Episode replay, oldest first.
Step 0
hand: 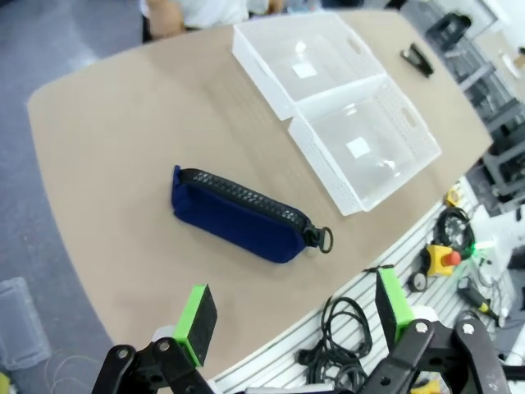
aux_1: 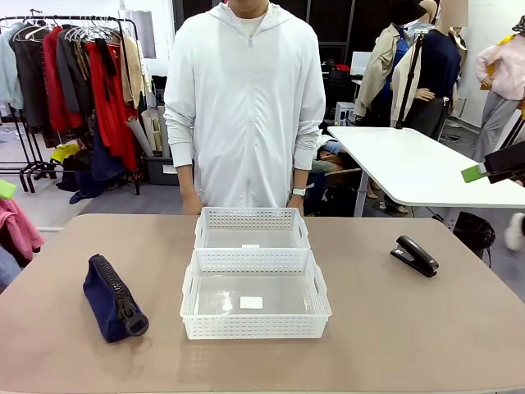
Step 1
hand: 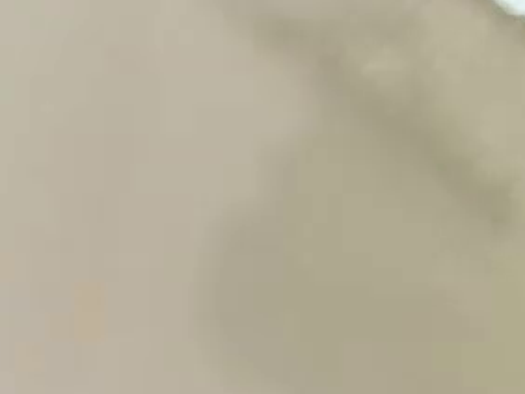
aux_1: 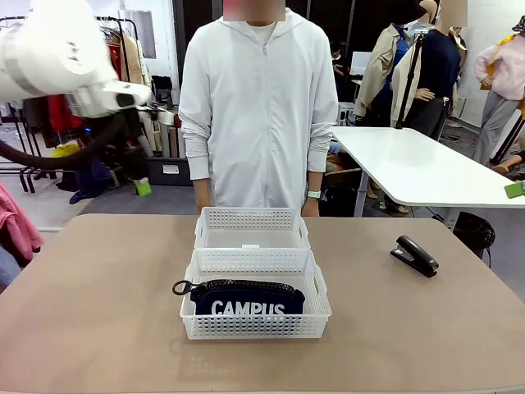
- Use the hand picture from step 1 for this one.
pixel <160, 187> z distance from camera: 40 cm.
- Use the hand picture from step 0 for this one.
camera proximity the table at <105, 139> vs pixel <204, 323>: Pixel <204, 323>.
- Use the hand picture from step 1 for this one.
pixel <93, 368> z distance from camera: 43 cm.
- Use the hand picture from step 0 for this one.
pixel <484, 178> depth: 212 cm.
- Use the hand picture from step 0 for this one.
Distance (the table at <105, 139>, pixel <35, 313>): 111 cm.
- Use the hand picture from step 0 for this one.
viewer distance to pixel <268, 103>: 56 cm.
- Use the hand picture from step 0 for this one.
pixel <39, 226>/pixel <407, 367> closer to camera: Pixel <407, 367>.
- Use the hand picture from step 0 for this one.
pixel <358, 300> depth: 64 cm.
